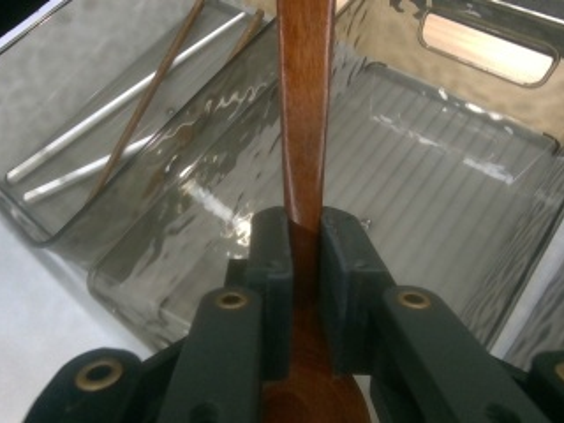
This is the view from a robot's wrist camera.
[INFO] the wooden spoon located at <305, 106> depth estimate: 0.08 meters
[INFO] the surface at <533, 41> distance from viewpoint: 0.23 meters
[INFO] the surface at <504, 272> distance to camera: 0.20 meters
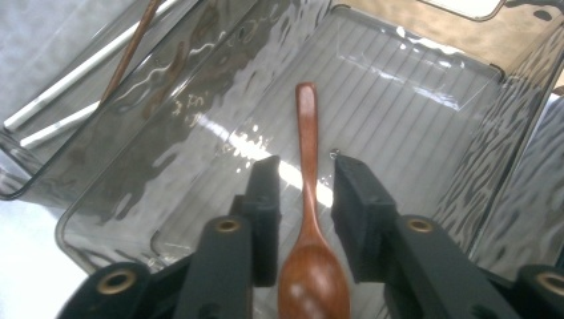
[INFO] the bin located at <399, 100> depth estimate: 0.22 meters
[INFO] the surface at <301, 57> distance from viewpoint: 0.24 meters
[INFO] the surface at <365, 133> distance to camera: 0.21 meters
